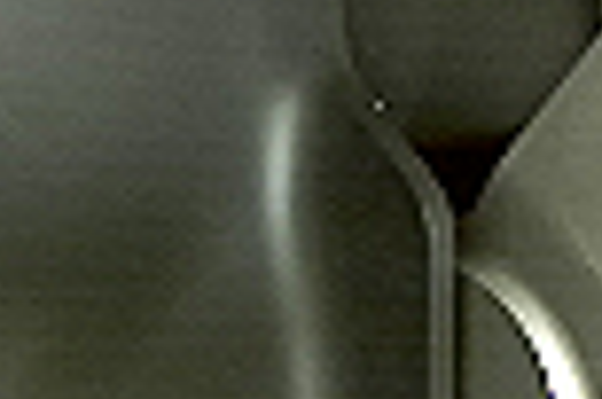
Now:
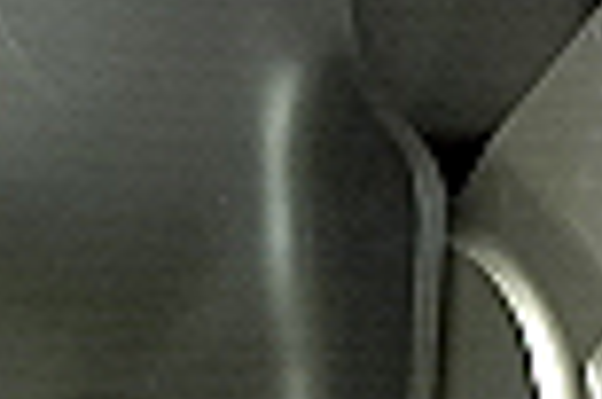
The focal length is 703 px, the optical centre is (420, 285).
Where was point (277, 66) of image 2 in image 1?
[272, 93]
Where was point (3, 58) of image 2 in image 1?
out of view
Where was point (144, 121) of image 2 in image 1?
[140, 168]
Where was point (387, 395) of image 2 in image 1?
out of view
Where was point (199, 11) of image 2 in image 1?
[187, 47]
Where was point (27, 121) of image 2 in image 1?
[19, 182]
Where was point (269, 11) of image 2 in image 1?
[259, 39]
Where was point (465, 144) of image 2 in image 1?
[463, 146]
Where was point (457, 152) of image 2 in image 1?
[455, 155]
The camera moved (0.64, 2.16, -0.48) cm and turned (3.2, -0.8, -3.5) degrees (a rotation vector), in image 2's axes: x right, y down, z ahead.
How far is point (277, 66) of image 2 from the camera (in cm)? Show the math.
In image 1: (272, 93)
Lens distortion: small
Without the rotation = (272, 93) rotated by (-3.2, 0.8, 3.5) degrees = (295, 127)
Shift in y = 127 − 66 = 61 px
Pixels from centre = 127 − 285 = -158 px
Depth = (focal length × move down − pixels from centre × move ahead) ÷ shift = (703 × 2.16 − (-158) × (-0.48)) ÷ 61 = (1518.48 − 75.84) ÷ 61 = 1442.64 ÷ 61 = 23.6 cm
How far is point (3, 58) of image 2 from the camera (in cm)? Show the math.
In image 1: out of view, so can't triangulate
Depth ≈ 18.3 cm
